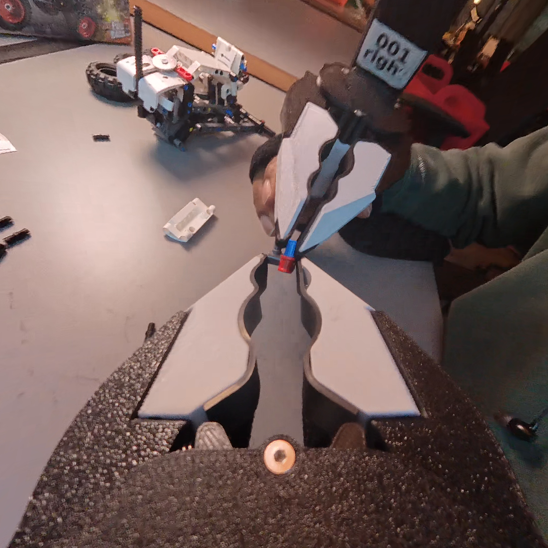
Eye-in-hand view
The depth of the point at (207, 139) minus the depth of the point at (282, 213) comes out to 241 millimeters.
The depth of the point at (323, 61) minus the depth of the point at (19, 42) comes out to 337 millimeters.
The depth of the point at (214, 202) minus the depth of the point at (238, 496) comes out to 261 millimeters.
The camera depth at the point at (125, 322) is 197 millimeters.
